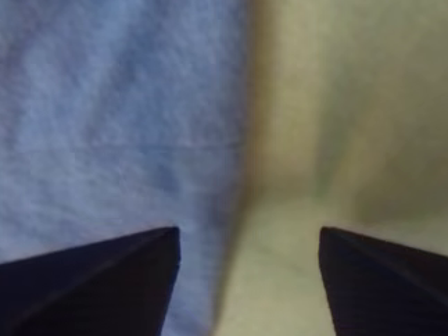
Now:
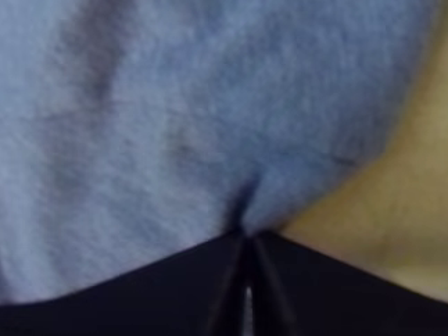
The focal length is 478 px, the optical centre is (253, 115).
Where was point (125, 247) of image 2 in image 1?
hidden
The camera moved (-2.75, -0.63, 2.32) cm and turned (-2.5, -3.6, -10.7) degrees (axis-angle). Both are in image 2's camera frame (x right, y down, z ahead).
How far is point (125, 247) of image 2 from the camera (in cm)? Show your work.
Same point in image 1: hidden, so can't triangulate
Estimated depth ~ 12.1 cm
